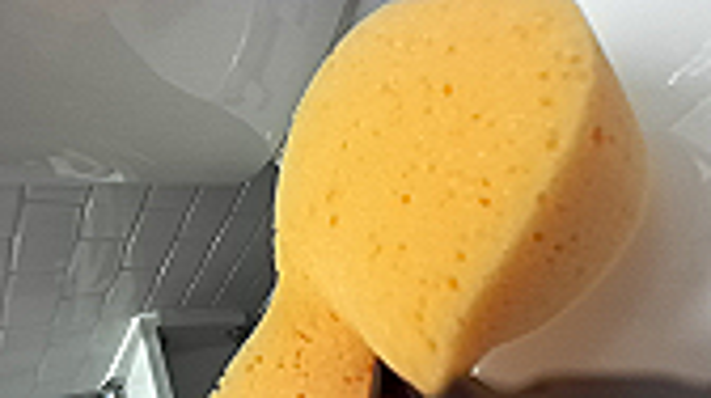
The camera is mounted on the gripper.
distance camera to the spot at pixel 40,311 (millimetres):
680
the spot at pixel 86,332 depth beyond the spot at pixel 99,82 (millimetres):
494
Euclidean the spot at pixel 86,332–the spot at pixel 40,311 (millimetres):
123
the spot at pixel 188,340 distance to camera (millimetres):
915
the spot at pixel 222,120 camera depth (millimetres):
364
greater camera distance (the spot at pixel 107,61, the spot at pixel 243,222):
spot at pixel 243,222
distance between the spot at pixel 222,120 and the spot at pixel 243,222 (millimetres):
448
